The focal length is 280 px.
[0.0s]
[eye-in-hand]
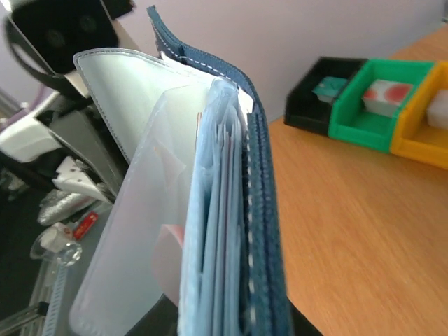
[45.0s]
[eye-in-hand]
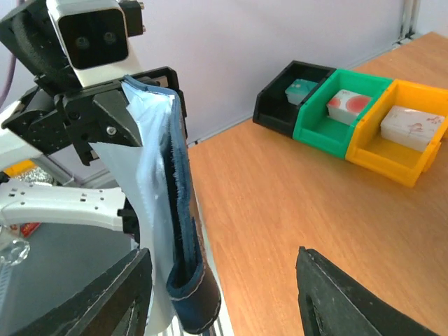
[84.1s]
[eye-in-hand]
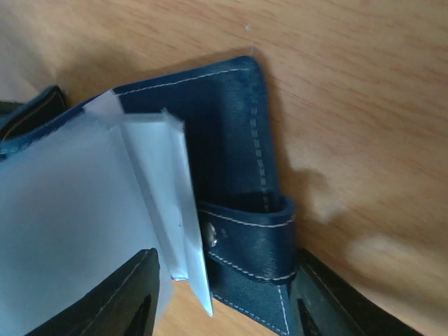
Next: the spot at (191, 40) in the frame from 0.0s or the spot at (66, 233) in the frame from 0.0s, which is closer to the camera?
The spot at (191, 40) in the frame from 0.0s
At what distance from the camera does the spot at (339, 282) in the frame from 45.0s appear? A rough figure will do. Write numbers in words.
Seven centimetres
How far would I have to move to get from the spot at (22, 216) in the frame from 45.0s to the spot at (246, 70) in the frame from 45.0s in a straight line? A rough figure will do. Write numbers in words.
Fifty-seven centimetres
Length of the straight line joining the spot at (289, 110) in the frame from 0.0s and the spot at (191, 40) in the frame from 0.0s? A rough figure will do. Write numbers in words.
Twenty-seven centimetres
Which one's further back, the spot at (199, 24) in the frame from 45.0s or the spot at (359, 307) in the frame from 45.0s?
The spot at (199, 24) in the frame from 45.0s
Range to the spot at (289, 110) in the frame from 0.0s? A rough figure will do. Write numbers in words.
Sixty-four centimetres
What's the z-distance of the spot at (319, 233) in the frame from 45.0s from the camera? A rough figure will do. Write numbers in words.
Forty-eight centimetres
